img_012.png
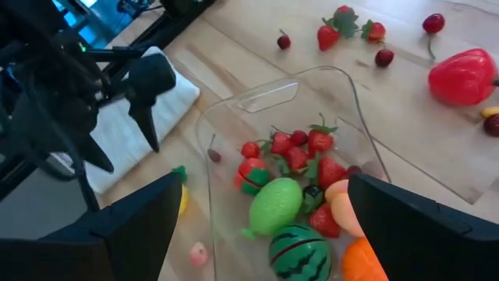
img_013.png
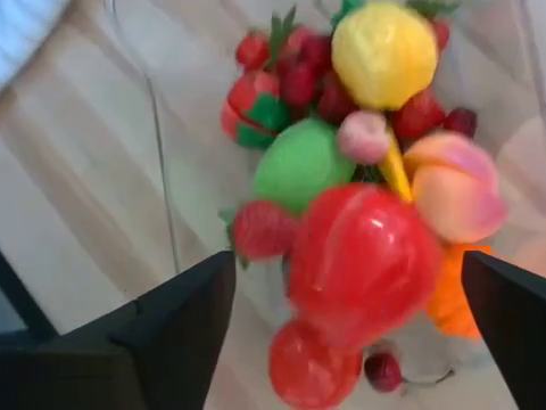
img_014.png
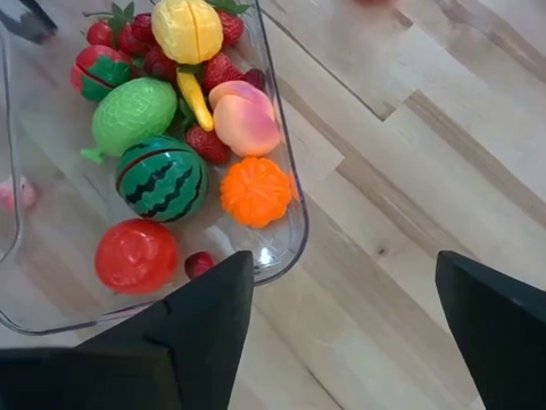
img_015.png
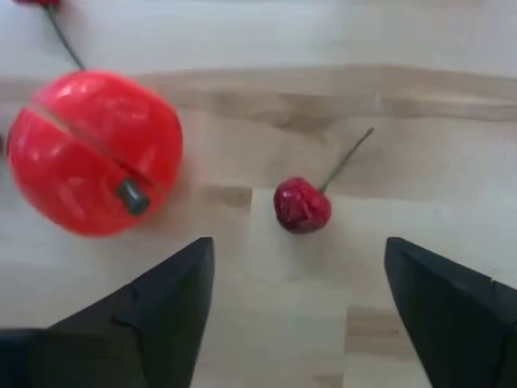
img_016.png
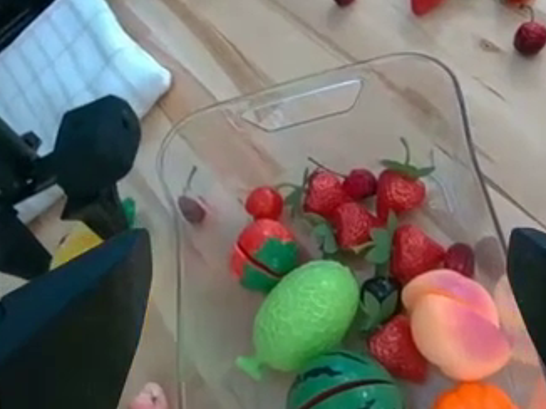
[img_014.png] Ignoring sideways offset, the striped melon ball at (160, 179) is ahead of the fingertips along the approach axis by 13.5cm.
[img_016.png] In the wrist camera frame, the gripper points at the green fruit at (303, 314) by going down.
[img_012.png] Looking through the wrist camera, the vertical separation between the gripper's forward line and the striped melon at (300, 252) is 12.0cm down.
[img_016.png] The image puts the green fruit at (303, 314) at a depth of 30.1cm.
